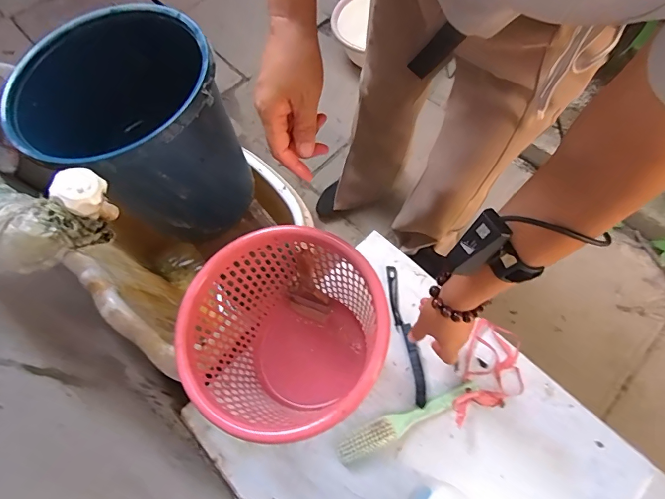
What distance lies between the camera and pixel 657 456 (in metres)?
0.84

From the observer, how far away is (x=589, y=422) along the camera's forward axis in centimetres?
56.8

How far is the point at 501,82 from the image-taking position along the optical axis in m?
0.52

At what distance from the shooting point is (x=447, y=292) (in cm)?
46.6

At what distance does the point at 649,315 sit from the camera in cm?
98.5

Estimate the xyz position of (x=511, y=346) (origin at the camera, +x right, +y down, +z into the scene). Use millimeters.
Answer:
(285, 154, 615)

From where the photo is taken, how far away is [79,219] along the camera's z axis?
1.332 feet

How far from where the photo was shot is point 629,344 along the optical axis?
38.41 inches

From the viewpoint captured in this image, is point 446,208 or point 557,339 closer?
point 446,208

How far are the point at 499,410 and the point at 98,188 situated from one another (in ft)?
1.99

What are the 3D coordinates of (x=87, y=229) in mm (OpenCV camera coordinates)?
(-248, -20, 409)

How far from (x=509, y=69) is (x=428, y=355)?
0.43m

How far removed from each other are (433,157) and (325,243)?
12.94 inches

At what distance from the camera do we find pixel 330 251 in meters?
0.50

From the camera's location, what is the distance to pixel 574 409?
577mm

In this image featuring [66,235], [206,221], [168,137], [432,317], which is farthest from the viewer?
[206,221]

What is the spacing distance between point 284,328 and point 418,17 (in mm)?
564

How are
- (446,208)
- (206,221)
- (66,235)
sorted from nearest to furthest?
1. (66,235)
2. (206,221)
3. (446,208)

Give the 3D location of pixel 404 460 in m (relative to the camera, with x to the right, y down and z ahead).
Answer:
(0.106, 0.307, 0.571)

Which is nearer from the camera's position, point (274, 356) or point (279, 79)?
point (279, 79)

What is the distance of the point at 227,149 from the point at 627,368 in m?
1.05

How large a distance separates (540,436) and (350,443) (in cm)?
28.2

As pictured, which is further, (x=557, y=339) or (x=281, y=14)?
(x=557, y=339)
